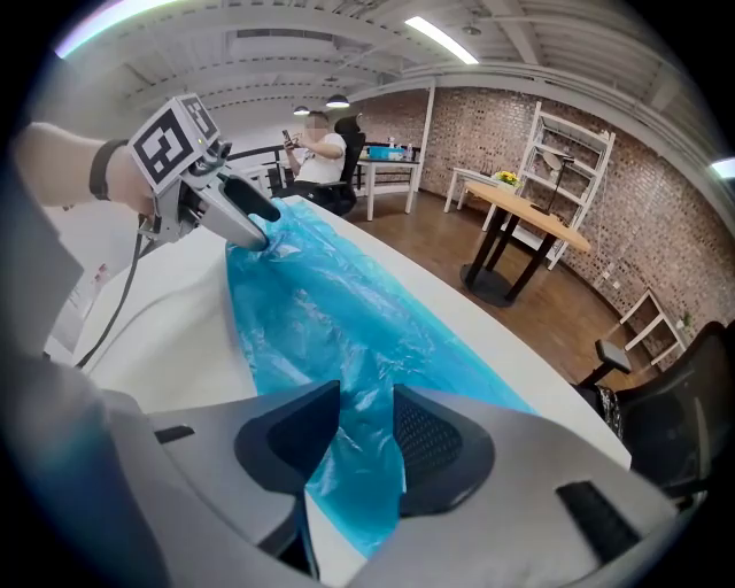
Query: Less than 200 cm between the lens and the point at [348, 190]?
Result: yes
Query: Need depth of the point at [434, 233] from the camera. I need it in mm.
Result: 2046 mm
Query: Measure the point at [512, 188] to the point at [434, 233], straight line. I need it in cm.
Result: 106.2 cm
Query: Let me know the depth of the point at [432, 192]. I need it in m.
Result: 3.397 m
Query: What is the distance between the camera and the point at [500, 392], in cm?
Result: 10.4 cm
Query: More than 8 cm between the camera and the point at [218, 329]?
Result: yes
